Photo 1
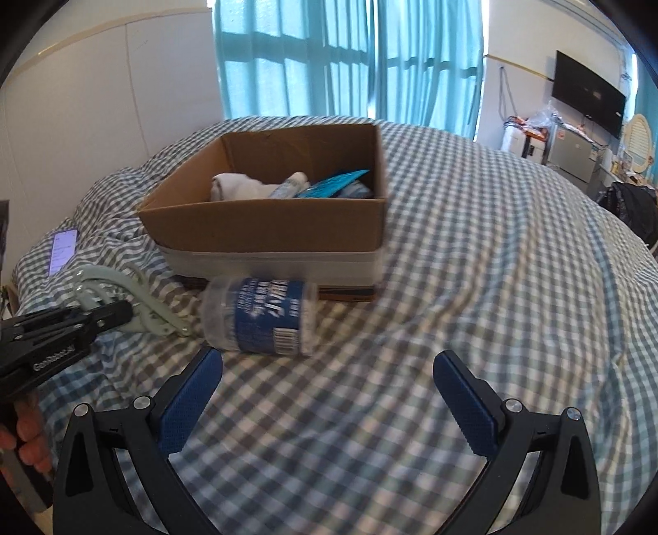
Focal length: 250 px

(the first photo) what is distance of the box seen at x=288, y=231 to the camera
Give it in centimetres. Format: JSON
{"answer_cm": 17.5}
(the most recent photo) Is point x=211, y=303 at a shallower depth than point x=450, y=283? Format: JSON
{"answer": true}
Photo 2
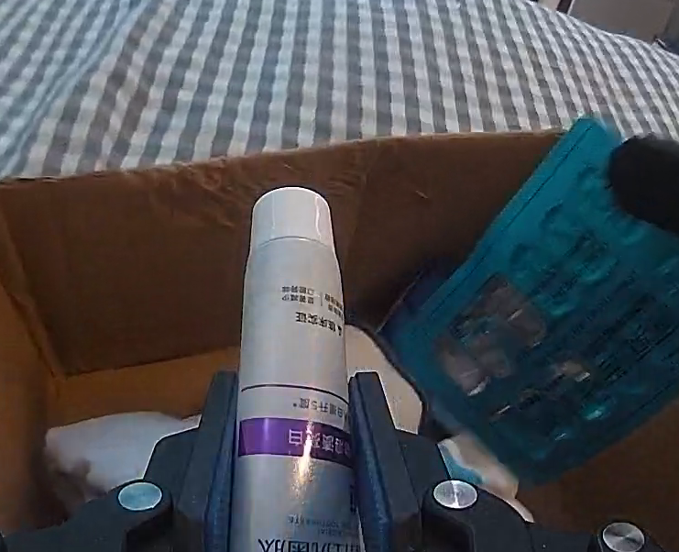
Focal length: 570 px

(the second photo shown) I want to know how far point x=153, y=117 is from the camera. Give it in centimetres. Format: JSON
{"answer_cm": 29.9}
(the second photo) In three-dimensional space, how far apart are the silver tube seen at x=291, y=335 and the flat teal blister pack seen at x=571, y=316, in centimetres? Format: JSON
{"answer_cm": 8.7}
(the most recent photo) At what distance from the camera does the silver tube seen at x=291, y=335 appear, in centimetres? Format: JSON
{"answer_cm": 10.8}
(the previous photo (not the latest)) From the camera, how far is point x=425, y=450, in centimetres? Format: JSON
{"answer_cm": 12.7}
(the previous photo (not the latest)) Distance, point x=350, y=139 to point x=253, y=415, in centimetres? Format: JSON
{"answer_cm": 31.1}
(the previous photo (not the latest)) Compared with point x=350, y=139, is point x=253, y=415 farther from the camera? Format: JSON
{"answer": false}
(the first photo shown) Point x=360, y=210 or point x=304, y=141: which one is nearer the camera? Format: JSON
{"answer": "point x=360, y=210"}
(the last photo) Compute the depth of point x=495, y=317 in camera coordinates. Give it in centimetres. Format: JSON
{"answer_cm": 16.8}
